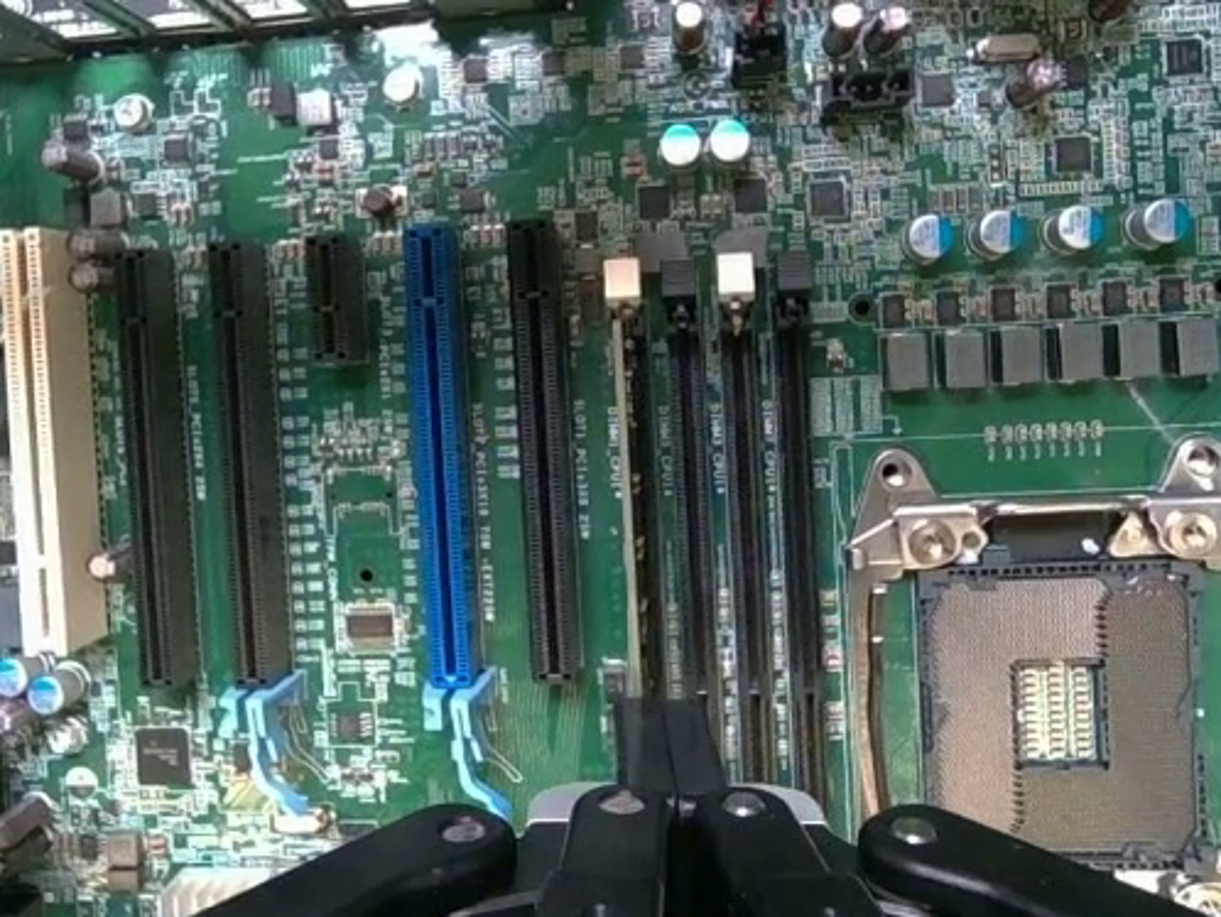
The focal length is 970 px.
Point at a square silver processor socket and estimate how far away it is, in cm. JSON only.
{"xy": [1067, 663], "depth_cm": 18.3}
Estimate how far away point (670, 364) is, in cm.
18.7
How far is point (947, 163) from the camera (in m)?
0.18
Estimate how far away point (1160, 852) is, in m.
0.18
